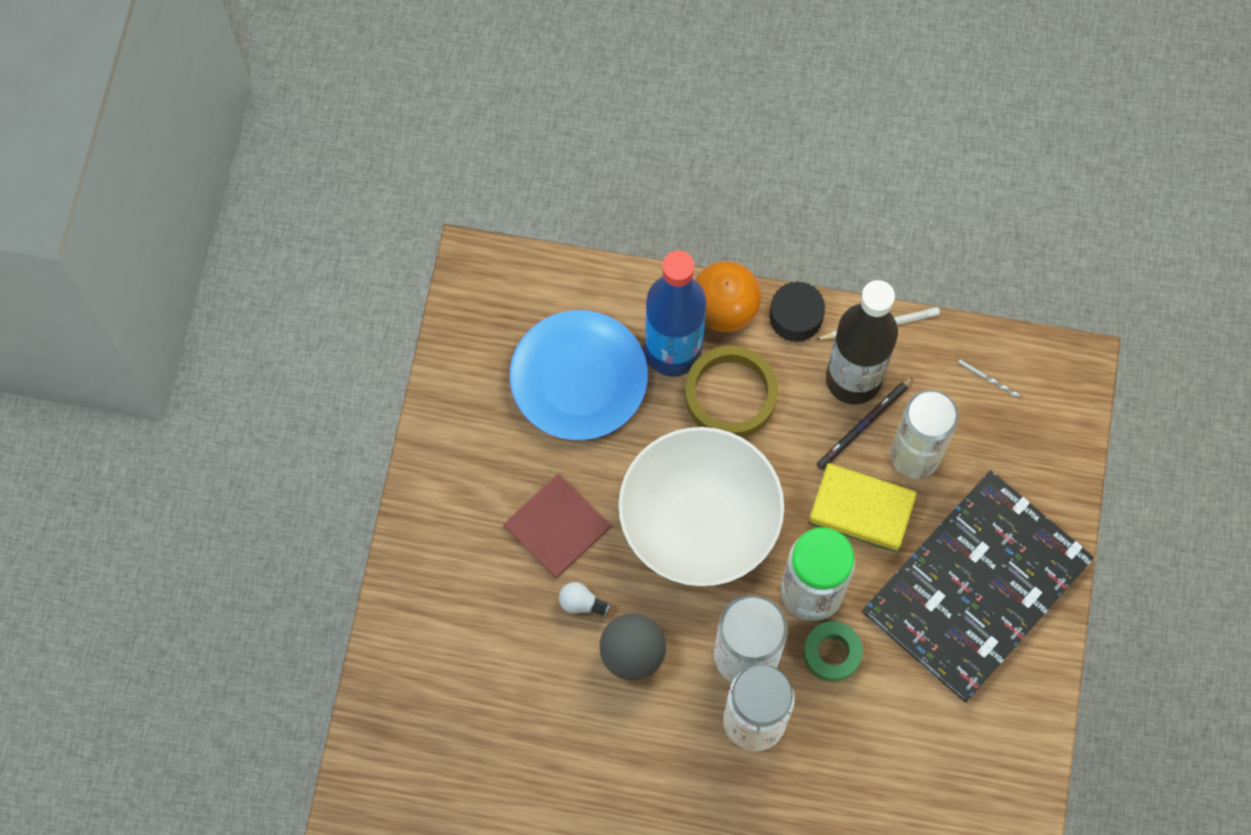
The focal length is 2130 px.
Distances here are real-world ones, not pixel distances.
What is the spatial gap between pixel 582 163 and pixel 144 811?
1154mm

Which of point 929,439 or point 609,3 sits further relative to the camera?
point 609,3

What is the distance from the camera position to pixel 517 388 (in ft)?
7.304

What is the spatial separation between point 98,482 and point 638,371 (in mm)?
1180

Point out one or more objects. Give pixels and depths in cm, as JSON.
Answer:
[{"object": "bulb", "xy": [582, 600], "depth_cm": 214.2}, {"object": "plate", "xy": [579, 374], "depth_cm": 224.5}]

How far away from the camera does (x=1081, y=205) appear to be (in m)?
3.248

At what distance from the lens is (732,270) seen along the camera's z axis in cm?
221.7

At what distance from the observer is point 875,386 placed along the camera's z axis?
2200mm

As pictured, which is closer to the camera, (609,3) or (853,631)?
(853,631)

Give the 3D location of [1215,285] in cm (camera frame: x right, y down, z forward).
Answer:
(88.6, -19.9, 320.6)

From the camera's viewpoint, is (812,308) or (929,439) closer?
(929,439)

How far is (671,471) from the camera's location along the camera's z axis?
86.60 inches

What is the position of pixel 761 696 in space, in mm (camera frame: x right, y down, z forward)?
(128, 262, 2002)

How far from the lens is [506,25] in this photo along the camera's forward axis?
10.982ft

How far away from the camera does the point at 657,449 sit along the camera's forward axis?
217.6 centimetres

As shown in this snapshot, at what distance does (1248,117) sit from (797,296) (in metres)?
1.351

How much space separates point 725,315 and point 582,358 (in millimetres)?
161

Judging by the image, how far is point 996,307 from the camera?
3194 millimetres
